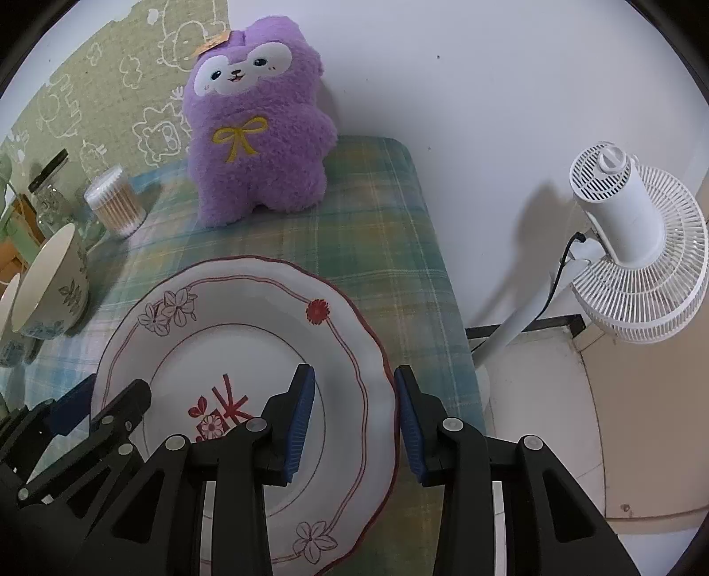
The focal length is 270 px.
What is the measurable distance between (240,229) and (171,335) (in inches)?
4.34

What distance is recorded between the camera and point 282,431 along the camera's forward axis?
76 mm

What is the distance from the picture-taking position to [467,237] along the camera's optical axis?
1.546ft

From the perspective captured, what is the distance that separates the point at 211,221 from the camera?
20.8cm

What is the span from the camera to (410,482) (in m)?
0.113

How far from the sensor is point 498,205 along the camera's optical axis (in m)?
0.403

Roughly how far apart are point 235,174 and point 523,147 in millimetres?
391

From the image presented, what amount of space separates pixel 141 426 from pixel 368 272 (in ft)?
0.585

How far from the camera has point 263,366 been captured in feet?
0.466

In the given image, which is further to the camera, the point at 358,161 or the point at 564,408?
the point at 564,408

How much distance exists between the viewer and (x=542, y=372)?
82.5 centimetres

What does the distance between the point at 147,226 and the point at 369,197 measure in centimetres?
24.4

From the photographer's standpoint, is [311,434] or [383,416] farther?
[311,434]

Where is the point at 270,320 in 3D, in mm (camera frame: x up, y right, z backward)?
(-9, -45, -147)

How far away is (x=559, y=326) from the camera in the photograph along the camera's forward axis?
0.907 m

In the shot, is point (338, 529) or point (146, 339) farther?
point (146, 339)

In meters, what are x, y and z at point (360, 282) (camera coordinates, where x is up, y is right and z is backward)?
(0.013, 0.006, -0.177)
